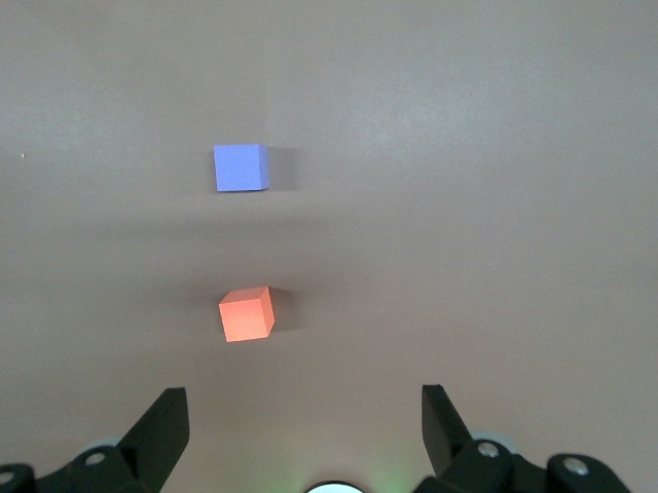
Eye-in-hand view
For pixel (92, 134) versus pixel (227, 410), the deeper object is pixel (227, 410).
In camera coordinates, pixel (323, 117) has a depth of 56.5cm.
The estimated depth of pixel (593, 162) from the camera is 56.6cm.
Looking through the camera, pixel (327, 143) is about 57.3cm away.
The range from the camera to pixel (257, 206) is 59.6cm.
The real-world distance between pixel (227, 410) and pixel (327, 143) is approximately 46.9cm.
